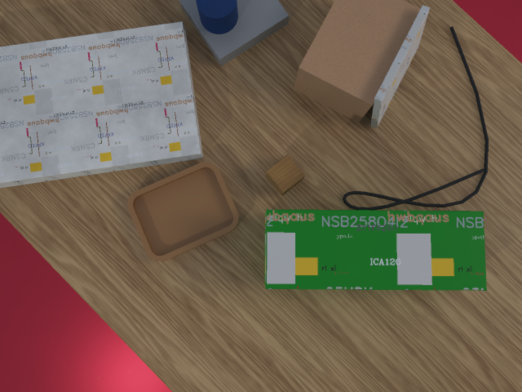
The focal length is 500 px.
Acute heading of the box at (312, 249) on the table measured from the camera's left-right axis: 0°
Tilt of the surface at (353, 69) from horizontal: 0°
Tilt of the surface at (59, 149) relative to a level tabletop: 0°
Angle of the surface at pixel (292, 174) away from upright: 90°
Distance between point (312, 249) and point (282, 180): 96 millimetres
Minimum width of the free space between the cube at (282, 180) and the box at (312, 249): 22 millimetres
